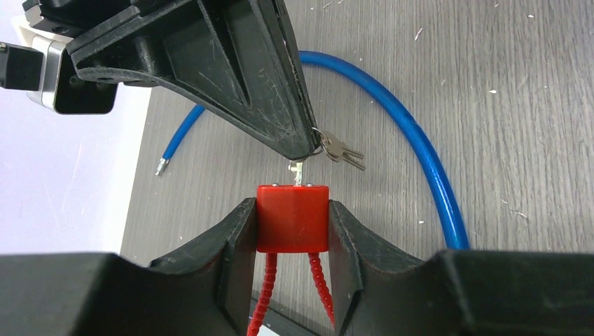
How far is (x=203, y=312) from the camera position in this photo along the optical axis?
0.199 feet

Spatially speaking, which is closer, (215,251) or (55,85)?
(215,251)

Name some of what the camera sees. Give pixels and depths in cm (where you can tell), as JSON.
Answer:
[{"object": "key", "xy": [297, 169]}, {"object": "red padlock", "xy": [293, 219], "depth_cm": 13.6}]

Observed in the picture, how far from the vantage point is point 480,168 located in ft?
0.612

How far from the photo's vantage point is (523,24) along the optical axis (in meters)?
0.186

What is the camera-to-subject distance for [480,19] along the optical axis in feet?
0.669

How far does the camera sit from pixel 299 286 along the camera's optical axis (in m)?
0.260

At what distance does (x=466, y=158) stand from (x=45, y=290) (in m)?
0.211

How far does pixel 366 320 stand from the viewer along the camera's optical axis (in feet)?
0.211

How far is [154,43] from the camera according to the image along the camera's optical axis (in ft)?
0.459

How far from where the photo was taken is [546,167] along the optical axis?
0.165 meters

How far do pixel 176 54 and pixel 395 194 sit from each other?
166mm

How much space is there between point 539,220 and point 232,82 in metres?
0.176

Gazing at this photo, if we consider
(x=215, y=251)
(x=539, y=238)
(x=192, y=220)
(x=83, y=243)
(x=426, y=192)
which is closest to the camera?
(x=215, y=251)

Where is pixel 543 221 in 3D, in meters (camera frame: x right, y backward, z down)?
(0.133, -0.161, 0.028)

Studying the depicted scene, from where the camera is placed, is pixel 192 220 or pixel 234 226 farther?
pixel 192 220

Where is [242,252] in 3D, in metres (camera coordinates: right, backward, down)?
(-0.017, -0.096, 0.027)

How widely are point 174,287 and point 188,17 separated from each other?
12.3 cm
